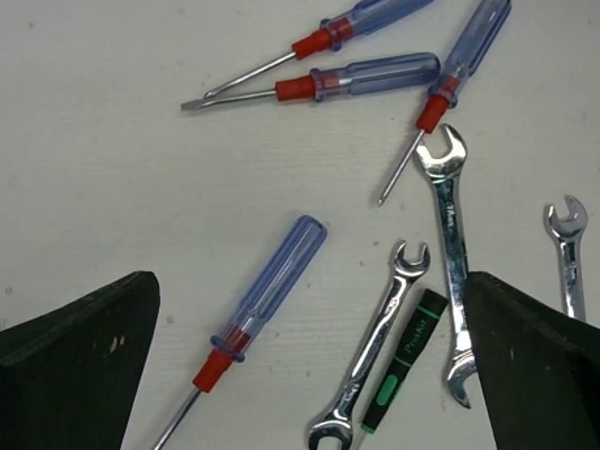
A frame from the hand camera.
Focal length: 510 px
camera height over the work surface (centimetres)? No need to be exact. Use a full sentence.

The camera is 32cm above the work surface.

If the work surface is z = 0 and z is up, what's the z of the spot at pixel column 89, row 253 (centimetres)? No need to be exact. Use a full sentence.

Relative to the work surface, the height of the spot at pixel column 89, row 253 is 0cm.

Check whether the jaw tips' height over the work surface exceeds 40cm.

no

